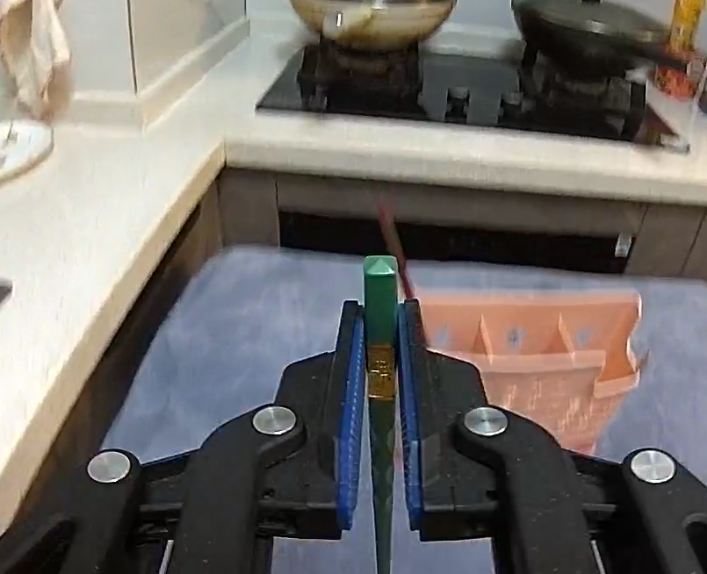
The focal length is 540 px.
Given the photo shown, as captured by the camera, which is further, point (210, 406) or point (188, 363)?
point (188, 363)

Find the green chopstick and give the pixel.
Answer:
(381, 448)

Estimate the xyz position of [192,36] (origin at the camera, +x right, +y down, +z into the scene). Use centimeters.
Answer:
(-30.8, -45.4, 89.7)

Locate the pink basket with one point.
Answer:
[546, 352]

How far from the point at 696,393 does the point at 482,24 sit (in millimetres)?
994

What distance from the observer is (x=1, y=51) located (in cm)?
64.1

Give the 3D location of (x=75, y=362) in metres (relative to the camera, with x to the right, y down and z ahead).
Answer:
(-0.244, 0.077, 0.435)

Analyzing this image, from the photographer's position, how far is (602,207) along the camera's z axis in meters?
0.781

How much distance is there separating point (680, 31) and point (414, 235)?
887 millimetres

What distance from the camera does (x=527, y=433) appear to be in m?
0.074

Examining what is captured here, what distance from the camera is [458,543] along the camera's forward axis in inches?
15.04

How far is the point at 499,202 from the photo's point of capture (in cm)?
79.1

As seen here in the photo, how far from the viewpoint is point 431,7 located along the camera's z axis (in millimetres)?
814

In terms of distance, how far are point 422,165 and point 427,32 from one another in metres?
0.289

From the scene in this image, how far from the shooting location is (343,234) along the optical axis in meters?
0.865

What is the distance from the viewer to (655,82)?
1064mm

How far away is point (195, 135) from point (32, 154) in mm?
254

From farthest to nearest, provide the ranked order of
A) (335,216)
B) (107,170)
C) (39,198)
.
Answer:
(335,216) > (107,170) > (39,198)

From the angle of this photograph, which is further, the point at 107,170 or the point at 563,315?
the point at 107,170
